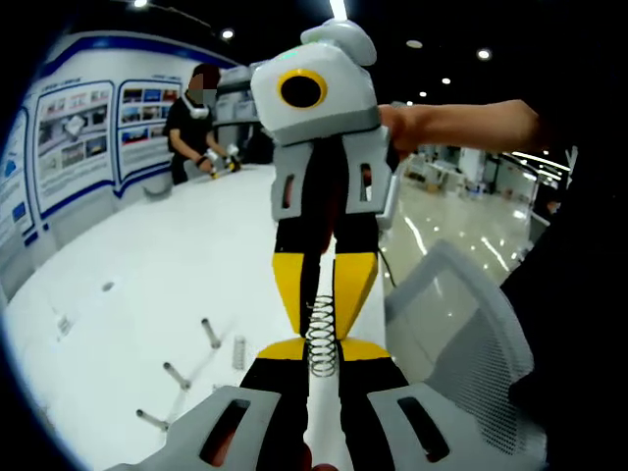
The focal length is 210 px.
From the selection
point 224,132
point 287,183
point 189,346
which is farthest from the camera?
point 224,132

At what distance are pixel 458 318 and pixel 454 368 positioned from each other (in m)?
0.072

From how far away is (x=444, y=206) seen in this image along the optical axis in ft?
12.435

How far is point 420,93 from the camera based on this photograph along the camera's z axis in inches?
164.10

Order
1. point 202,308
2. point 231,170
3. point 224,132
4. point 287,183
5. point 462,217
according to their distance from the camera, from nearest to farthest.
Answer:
point 287,183 < point 202,308 < point 231,170 < point 224,132 < point 462,217

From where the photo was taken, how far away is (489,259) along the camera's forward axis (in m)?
2.130

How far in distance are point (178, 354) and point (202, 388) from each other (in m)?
0.070

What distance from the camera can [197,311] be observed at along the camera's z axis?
30.6cm

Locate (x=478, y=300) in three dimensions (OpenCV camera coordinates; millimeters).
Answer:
(211, 79, 205)

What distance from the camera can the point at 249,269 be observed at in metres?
0.429

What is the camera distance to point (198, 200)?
818 mm

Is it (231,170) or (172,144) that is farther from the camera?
(231,170)

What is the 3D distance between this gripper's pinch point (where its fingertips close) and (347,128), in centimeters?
13.1

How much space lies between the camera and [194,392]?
0.179 m

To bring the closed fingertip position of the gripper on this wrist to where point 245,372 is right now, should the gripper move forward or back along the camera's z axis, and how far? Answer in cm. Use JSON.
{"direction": "forward", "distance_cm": 11.1}

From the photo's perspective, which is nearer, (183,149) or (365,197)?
(365,197)

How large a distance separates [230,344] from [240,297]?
104mm

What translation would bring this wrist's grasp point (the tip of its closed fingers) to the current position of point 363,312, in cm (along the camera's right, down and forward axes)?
(7.8, 6.8, 22.9)

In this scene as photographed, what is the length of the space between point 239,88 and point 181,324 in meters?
2.963

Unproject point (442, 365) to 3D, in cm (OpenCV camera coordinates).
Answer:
(16.9, 17.0, 20.8)

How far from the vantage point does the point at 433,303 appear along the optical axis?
283 millimetres

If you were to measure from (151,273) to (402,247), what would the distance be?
2.356 meters

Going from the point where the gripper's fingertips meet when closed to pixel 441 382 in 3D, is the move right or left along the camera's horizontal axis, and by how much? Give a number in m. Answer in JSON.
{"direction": "right", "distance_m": 0.160}

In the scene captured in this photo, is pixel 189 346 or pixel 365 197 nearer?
pixel 365 197

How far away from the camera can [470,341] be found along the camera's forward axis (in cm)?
19.1

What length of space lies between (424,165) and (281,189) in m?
5.779

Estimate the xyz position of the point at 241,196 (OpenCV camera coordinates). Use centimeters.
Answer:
(-33.9, -19.6, 87.9)
